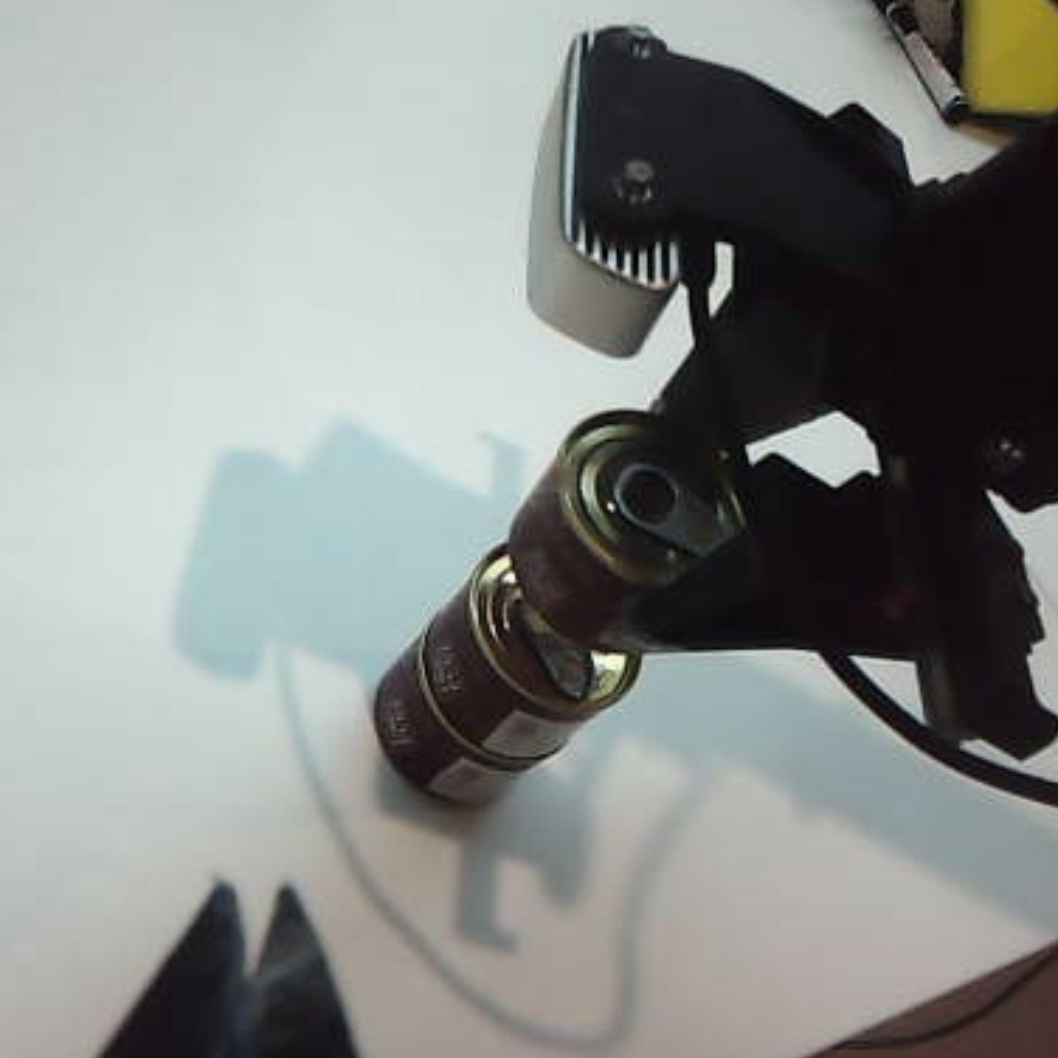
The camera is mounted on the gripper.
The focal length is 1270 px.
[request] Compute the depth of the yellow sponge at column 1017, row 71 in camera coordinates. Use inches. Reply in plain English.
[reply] In this image, the depth of the yellow sponge at column 1017, row 71 is roughly 33.2 inches.
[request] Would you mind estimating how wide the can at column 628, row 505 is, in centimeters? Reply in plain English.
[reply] The can at column 628, row 505 has a width of 4.1 centimeters.
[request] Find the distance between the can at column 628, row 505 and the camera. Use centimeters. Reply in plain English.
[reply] The distance between the lens and the can at column 628, row 505 is 31.0 centimeters.
